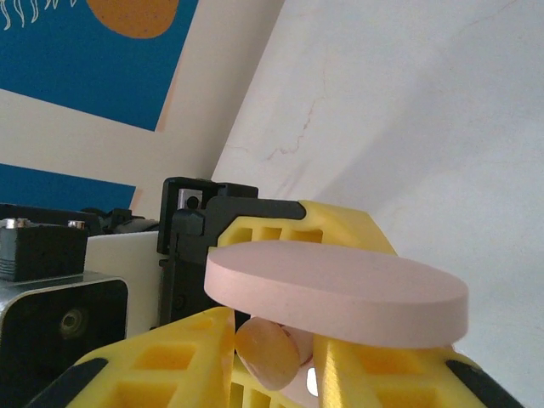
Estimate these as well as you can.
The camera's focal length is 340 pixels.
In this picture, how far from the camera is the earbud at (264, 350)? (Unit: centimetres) approximately 9.2 centimetres
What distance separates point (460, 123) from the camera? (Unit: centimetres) approximately 34.9 centimetres
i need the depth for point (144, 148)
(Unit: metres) approximately 0.665 metres
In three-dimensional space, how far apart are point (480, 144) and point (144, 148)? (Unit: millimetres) approximately 573 millimetres
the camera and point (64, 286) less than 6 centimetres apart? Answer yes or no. no
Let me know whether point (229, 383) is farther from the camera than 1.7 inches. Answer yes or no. yes
